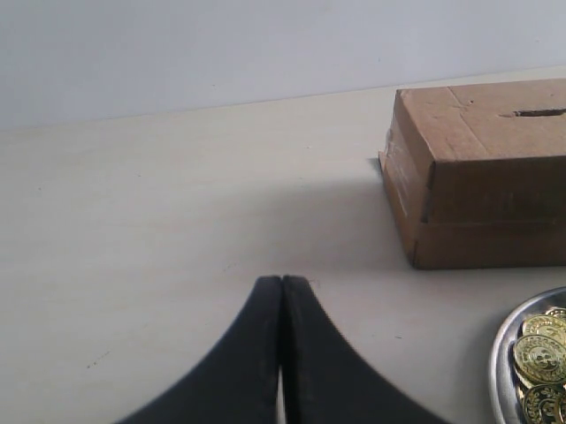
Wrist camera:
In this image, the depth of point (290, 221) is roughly forty-three centimetres.
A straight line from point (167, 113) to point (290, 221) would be thirty-four centimetres long.
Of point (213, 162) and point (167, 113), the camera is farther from point (167, 113).
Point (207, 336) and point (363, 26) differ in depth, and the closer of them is point (207, 336).
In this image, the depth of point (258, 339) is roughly eight centimetres.
